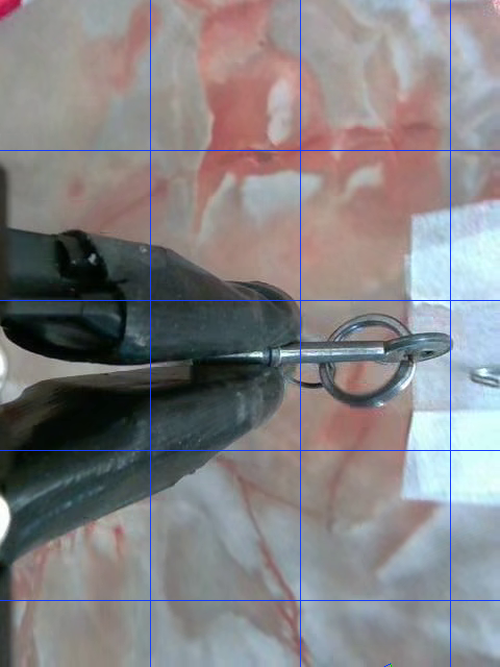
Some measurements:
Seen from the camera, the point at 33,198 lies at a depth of two hundred twenty-seven millimetres.
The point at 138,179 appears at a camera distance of one hundred ninety-seven millimetres.
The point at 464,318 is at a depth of one hundred forty millimetres.
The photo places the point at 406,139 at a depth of one hundred forty-six millimetres.
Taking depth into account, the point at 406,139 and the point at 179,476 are one hundred thirty-seven millimetres apart.
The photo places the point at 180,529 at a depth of one hundred ninety-six millimetres.
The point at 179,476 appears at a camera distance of sixty-five millimetres.
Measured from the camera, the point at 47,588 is two hundred forty-seven millimetres away.
